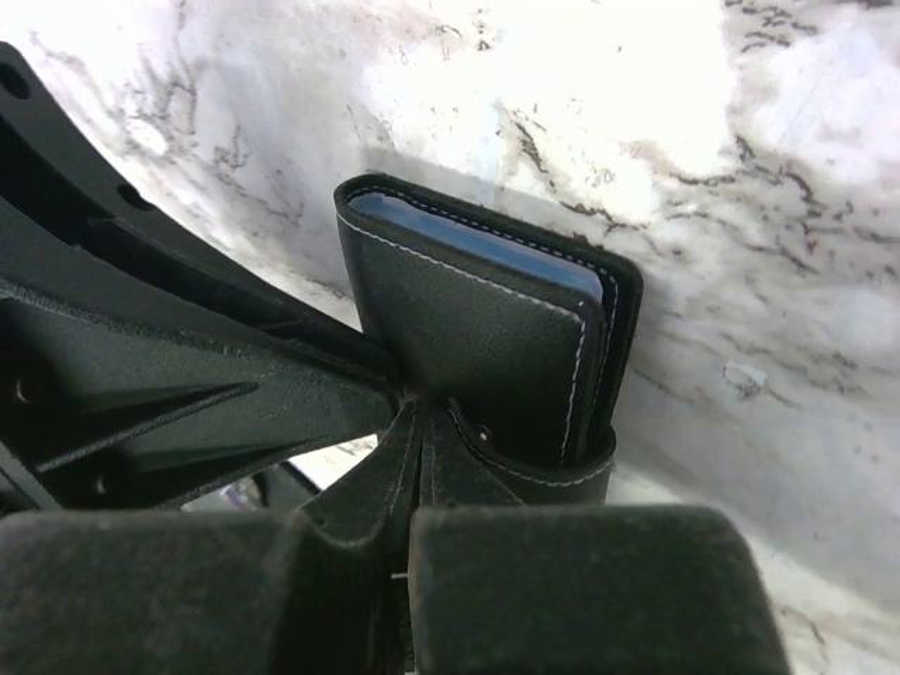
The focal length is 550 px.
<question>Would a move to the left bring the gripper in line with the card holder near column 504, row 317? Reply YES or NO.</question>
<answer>NO.</answer>
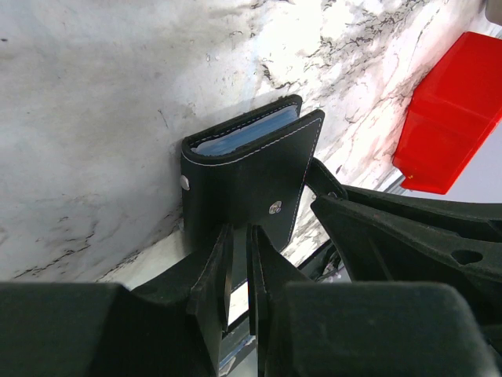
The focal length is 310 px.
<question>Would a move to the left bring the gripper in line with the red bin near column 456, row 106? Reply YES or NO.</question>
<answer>NO.</answer>
